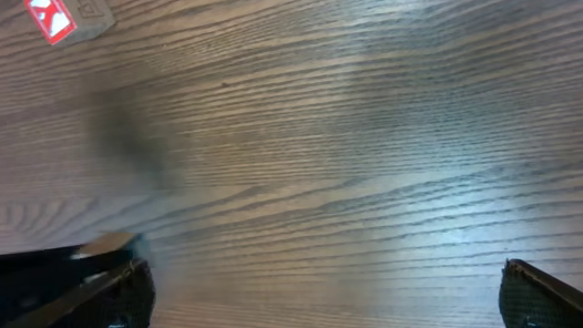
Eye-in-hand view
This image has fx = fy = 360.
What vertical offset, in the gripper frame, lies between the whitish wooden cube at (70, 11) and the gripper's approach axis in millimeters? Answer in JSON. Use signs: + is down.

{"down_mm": -56}

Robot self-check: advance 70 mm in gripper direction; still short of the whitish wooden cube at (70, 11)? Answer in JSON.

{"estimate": true}

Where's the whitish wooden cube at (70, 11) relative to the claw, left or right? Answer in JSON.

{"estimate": "left"}

